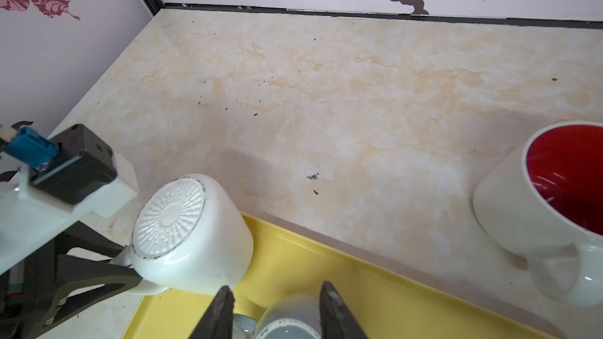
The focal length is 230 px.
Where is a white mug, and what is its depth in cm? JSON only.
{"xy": [536, 225], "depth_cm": 16.9}
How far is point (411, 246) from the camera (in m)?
0.232
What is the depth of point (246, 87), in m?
0.392
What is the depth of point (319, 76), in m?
0.362
